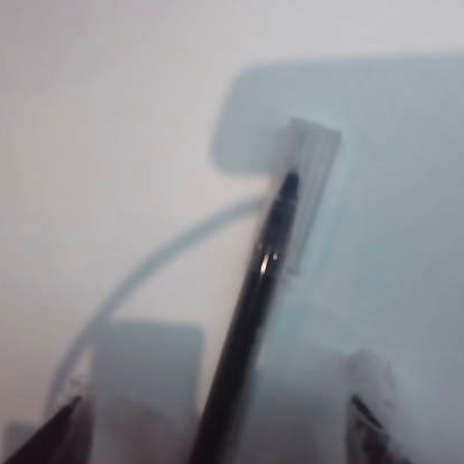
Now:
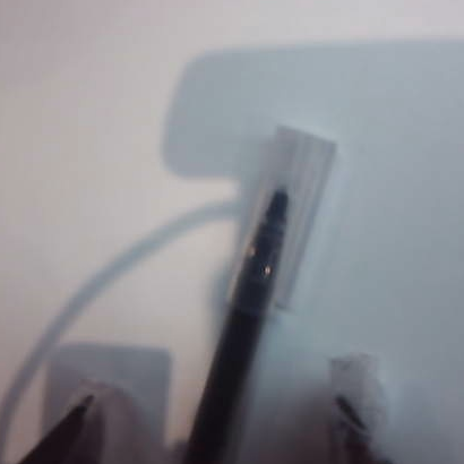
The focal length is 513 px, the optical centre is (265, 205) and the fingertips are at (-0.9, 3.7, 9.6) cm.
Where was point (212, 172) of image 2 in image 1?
[249, 165]
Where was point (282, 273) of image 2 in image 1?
[293, 243]
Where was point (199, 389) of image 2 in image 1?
[216, 362]
